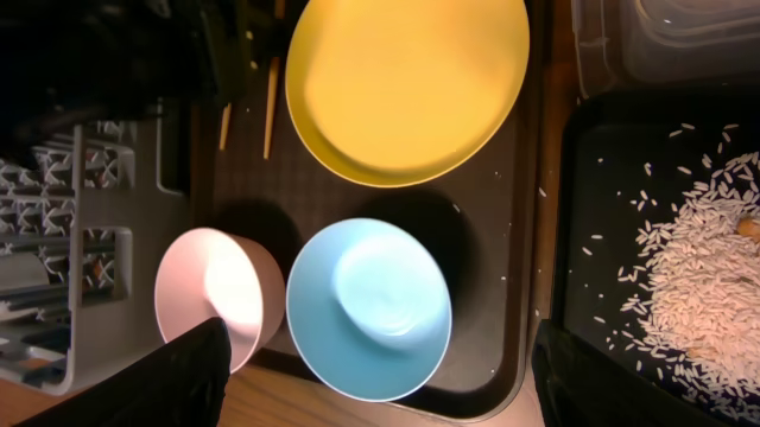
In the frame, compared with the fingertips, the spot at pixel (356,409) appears lower.
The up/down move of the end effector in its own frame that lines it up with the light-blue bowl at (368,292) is 4 in down.
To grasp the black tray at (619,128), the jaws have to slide right.
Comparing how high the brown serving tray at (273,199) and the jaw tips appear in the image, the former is higher.
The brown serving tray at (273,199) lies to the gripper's left.
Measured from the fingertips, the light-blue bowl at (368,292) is 8 in away.
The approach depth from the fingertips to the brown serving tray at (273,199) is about 10 in.
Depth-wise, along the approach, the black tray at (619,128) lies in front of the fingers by 7 in.
